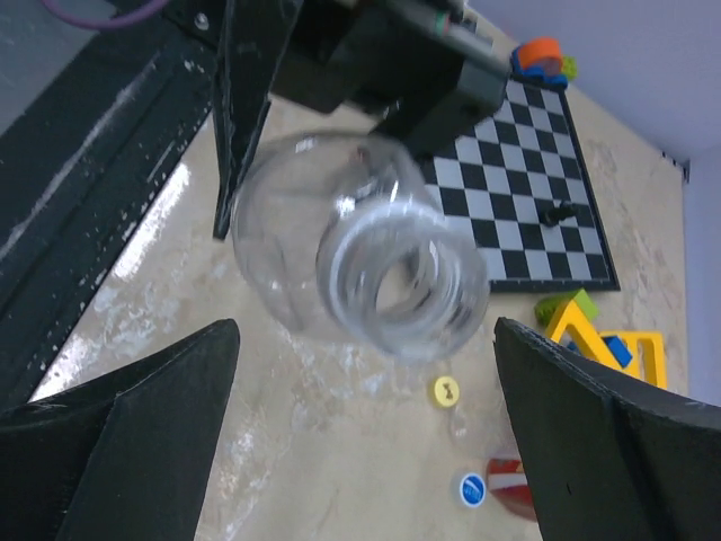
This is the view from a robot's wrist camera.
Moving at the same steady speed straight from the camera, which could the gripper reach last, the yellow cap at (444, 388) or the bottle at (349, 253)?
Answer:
the yellow cap
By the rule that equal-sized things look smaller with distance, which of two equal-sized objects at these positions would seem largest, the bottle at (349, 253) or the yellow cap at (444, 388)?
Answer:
the bottle
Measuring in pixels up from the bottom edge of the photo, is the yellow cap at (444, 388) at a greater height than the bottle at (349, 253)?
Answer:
no
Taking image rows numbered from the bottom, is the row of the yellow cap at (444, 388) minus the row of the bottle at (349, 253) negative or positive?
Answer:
negative
